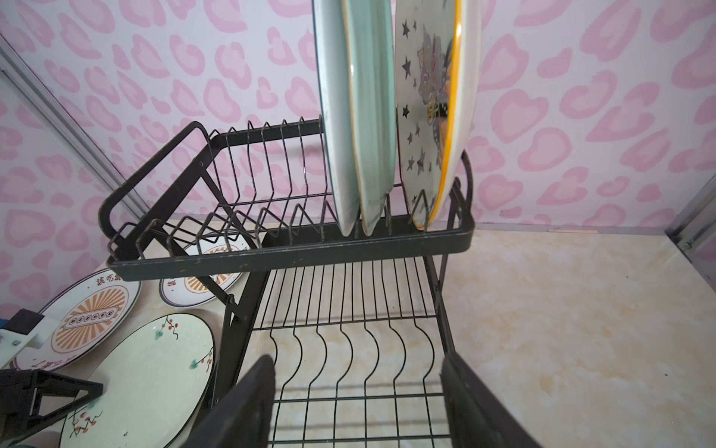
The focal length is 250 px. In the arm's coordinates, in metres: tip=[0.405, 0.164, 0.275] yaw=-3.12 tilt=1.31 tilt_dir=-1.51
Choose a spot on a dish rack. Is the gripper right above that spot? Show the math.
Dish rack: at (290, 252)
Where the gripper would land: below the image
Offset right in the image ≈ -0.044 m
Offset up in the image ≈ 0.077 m
Image right, in the arm's axes = (cos(yaw), sin(yaw)) = (cos(-3.12), sin(-3.12)) = (-1.000, -0.022)
Image up, in the arm's axes = (-sin(yaw), cos(yaw)) = (0.022, -1.000)
Move = offset right · image right + offset up · image up = -0.044 · (-1.000, -0.022) + 0.077 · (0.022, -1.000) = (0.046, -0.076) m
New position = tip + move = (0.405, 0.164) + (0.046, -0.076) = (0.451, 0.088) m
Distance to move = √(0.046² + (-0.076)²) = 0.089 m
Lined up (within 0.02 m)? 0.089 ≥ 0.02, so no
